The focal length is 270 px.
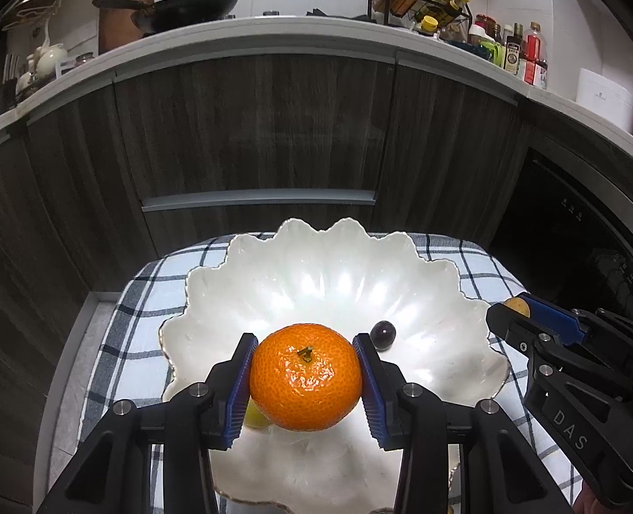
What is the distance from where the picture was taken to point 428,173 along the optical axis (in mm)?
591

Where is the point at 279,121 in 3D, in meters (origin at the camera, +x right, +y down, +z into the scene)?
(-0.073, -0.277, 0.489)

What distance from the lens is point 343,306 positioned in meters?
0.285

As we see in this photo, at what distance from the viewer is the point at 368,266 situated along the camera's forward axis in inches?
11.58

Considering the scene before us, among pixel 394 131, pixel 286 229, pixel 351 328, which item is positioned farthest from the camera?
pixel 394 131

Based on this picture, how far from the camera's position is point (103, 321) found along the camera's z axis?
74.3cm

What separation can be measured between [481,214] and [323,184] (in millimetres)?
484

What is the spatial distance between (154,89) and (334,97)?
1.215 feet

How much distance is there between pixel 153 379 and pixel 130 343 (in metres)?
0.054

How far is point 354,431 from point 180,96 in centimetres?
60.7

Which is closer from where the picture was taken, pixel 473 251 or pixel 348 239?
pixel 348 239

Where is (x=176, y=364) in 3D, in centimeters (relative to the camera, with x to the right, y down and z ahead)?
(-10.3, 7.8, 16.5)

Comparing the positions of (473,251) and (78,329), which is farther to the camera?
(78,329)

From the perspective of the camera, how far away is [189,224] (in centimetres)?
62.2

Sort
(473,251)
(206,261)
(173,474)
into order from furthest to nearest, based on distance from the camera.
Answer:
(473,251) → (206,261) → (173,474)

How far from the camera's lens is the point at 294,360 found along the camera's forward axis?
0.088 m

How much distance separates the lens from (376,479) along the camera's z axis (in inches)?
5.58

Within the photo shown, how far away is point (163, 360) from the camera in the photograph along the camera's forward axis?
0.710ft

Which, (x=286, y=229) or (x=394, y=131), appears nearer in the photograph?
(x=286, y=229)

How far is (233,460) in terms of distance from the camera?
0.134 m

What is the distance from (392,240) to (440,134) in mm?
409

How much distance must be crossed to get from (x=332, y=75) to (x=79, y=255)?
904mm

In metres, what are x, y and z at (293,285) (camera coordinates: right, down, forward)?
(-0.025, 0.030, 0.286)
